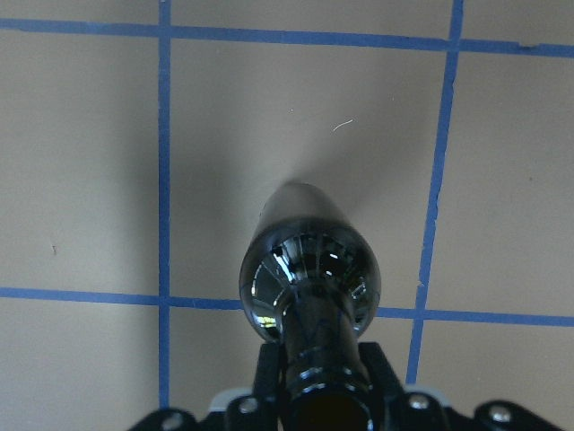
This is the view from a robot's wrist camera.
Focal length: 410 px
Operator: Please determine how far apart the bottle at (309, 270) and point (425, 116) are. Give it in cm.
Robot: 22.8 centimeters
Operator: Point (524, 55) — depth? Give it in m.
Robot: 0.345 meters
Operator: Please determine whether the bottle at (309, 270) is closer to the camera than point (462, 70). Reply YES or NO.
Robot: YES
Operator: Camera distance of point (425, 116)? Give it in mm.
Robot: 356 millimeters
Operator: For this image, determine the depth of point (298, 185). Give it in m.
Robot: 0.366 meters
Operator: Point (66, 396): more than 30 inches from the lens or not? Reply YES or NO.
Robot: NO
